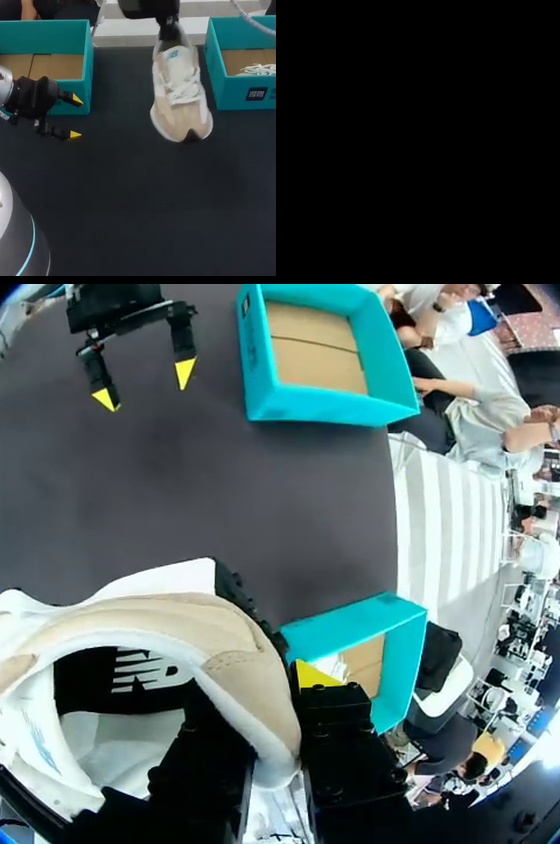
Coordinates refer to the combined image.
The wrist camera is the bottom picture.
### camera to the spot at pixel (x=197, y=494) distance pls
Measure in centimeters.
39.4 cm

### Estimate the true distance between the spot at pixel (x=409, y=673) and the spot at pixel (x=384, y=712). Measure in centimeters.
17.2 cm

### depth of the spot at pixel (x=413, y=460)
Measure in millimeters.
1503 mm

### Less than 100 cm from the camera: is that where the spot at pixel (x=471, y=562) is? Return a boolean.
False

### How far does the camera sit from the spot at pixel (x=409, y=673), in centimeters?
52.0 cm

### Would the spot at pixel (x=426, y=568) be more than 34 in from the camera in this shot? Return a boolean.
True

